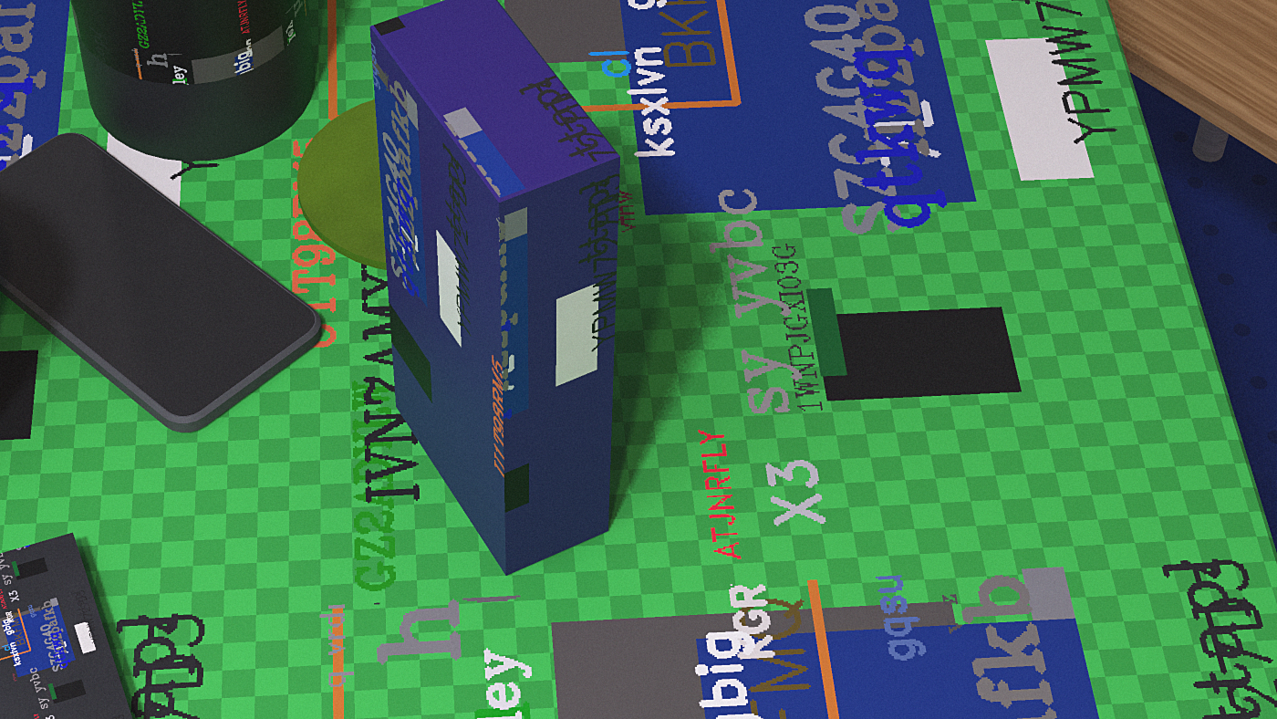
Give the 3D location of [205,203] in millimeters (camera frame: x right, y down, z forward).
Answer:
(-162, -59, 955)

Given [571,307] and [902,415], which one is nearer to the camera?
[571,307]

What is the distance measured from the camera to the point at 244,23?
0.927 metres

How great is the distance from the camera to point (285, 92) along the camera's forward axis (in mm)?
967

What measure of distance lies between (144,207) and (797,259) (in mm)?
242

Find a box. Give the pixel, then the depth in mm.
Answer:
[499,274], 734 mm

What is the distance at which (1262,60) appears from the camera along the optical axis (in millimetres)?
1724

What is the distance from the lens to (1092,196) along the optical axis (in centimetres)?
97.0

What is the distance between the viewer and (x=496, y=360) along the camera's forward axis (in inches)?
30.21

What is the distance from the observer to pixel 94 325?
2.961 feet

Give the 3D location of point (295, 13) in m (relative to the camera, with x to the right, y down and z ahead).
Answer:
(-0.128, -0.129, 0.951)

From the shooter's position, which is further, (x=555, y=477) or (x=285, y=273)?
(x=285, y=273)

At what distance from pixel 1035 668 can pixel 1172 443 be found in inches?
4.38

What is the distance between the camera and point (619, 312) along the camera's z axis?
0.925m

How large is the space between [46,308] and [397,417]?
0.438ft

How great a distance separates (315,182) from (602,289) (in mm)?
228

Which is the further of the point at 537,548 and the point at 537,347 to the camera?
the point at 537,548

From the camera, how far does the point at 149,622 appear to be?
0.831 metres
